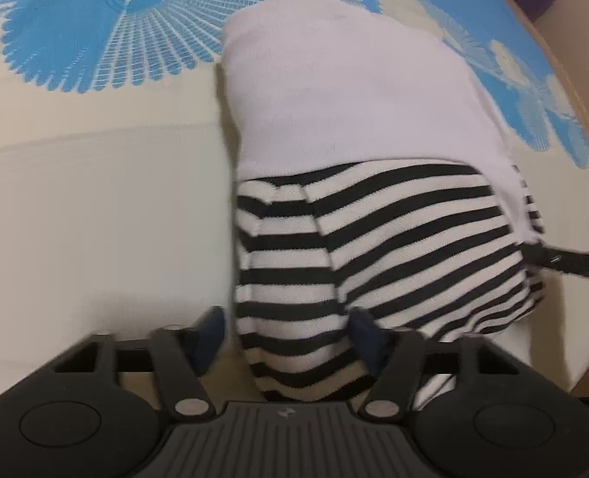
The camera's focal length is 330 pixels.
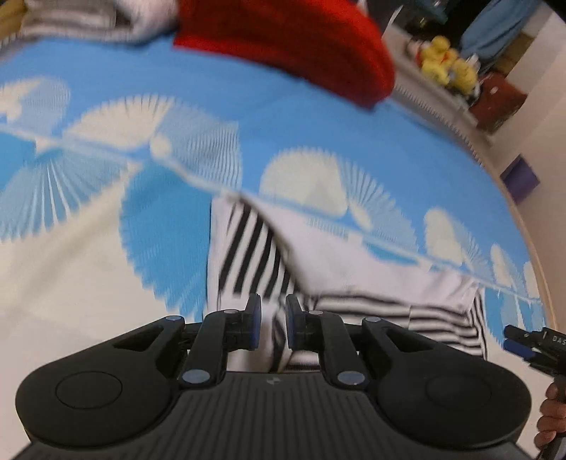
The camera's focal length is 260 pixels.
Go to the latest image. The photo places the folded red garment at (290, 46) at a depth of 49.8 cm.
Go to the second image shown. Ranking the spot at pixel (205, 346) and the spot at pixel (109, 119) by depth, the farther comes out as the spot at pixel (109, 119).
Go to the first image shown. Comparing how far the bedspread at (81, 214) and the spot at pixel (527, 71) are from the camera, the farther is the spot at pixel (527, 71).
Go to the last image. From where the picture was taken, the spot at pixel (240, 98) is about 43.4 cm away.
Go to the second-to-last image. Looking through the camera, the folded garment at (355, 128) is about 14.5 cm away.
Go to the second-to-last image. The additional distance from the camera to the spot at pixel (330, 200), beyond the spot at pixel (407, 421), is 8.1 cm.
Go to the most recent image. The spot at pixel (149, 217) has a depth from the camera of 24.6 cm.
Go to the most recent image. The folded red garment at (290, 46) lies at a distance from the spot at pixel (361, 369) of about 65.0 cm.
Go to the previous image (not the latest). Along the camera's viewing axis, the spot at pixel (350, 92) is 14.9 cm out.
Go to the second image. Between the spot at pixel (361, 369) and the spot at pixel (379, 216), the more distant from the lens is the spot at pixel (379, 216).
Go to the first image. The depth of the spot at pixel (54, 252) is 14.8 cm.
